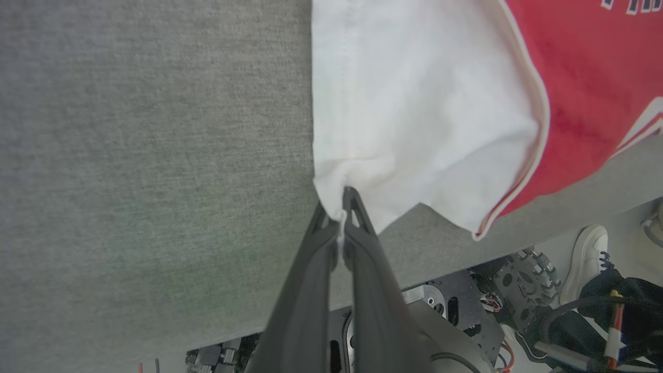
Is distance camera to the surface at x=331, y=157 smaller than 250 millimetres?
Yes
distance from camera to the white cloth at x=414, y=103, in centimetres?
Approximately 11.2 centimetres
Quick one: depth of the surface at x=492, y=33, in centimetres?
Approximately 11.2 centimetres
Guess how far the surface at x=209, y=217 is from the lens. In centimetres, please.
Approximately 10.1 centimetres
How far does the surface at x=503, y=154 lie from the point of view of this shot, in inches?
Approximately 5.1 inches
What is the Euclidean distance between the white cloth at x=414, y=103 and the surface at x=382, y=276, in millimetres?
Approximately 78 millimetres
